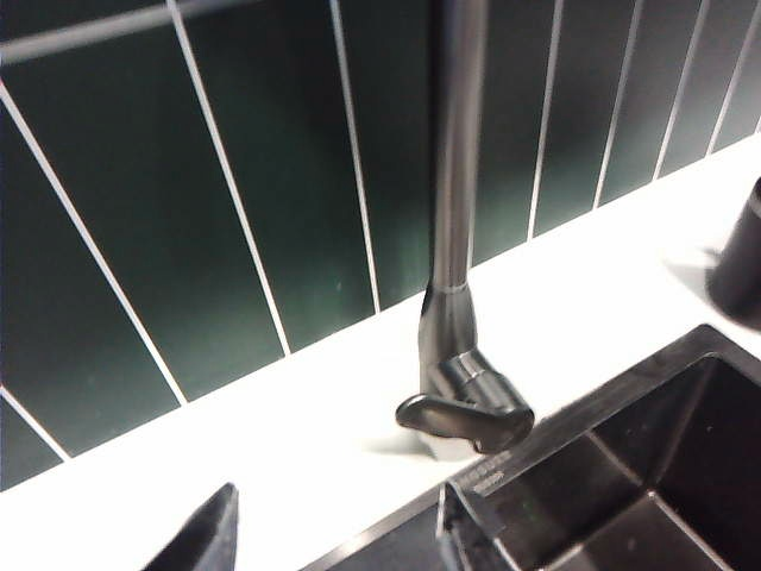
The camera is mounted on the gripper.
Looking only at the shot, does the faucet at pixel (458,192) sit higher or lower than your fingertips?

In the shot, the faucet at pixel (458,192) appears higher than the fingertips.

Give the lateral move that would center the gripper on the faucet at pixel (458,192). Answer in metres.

Roughly 0.042 m to the right.

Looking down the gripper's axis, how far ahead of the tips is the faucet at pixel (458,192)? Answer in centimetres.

Around 20.0 cm forward.

